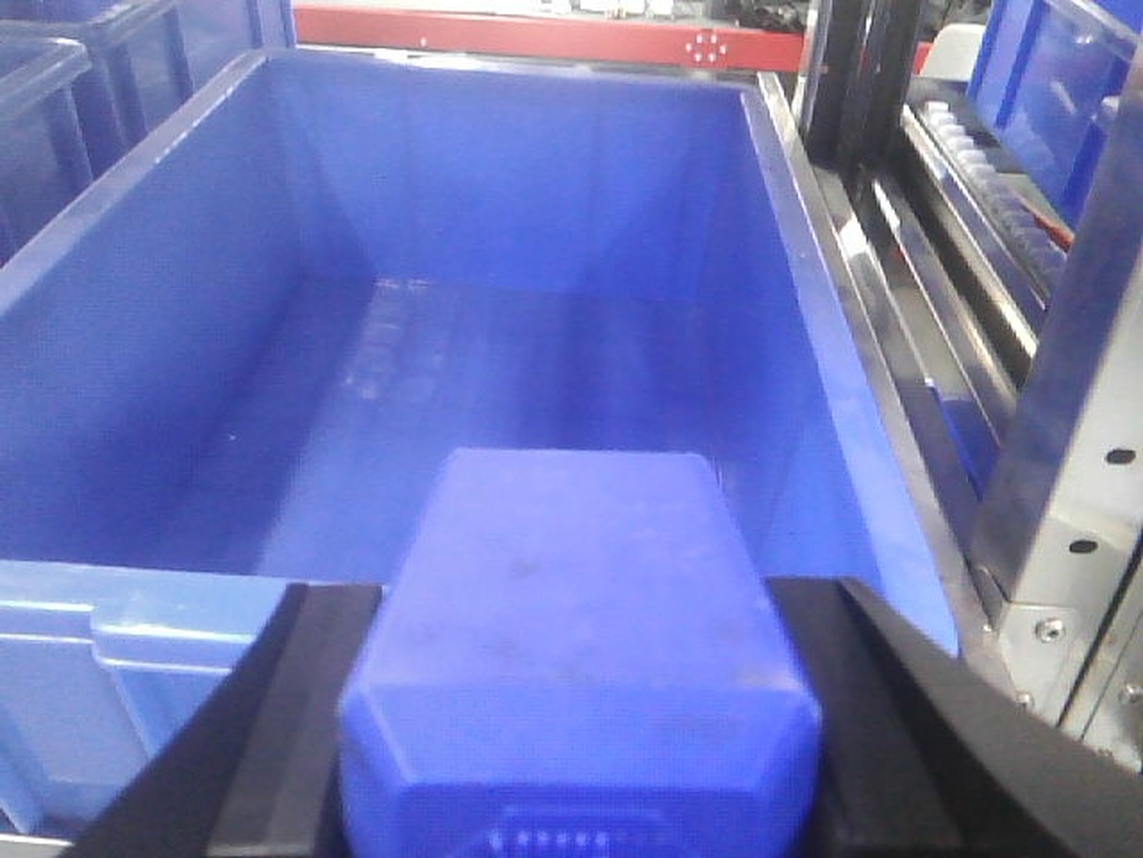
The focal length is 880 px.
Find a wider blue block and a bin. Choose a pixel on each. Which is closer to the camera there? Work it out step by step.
Wider blue block: at (577, 683), depth ≈ 7.0 cm
Bin: at (45, 170), depth ≈ 58.6 cm
Depths: 7.0 < 58.6
Closer: wider blue block
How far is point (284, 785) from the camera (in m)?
0.074
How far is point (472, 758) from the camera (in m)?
0.066
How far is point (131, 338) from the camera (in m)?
0.446
